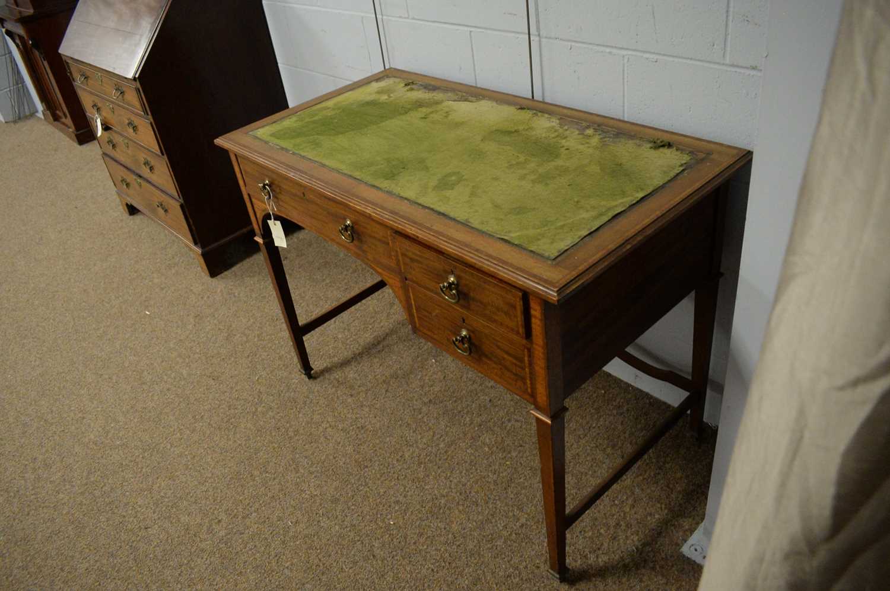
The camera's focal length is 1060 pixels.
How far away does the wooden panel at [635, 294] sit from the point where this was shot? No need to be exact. about 2.3 metres
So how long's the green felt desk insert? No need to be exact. about 1.0 metres
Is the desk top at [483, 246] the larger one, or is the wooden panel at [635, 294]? the desk top
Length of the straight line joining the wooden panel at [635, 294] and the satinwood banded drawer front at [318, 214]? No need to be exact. about 0.8 metres
